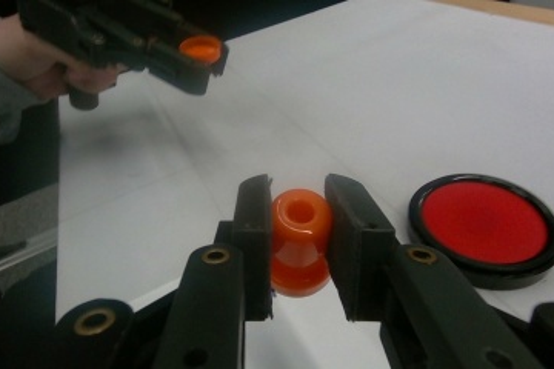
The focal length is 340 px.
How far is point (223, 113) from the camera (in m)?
0.322
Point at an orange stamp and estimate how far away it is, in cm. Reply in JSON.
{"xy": [299, 239], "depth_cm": 8.2}
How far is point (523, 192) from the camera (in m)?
0.178
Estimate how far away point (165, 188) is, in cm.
25.3
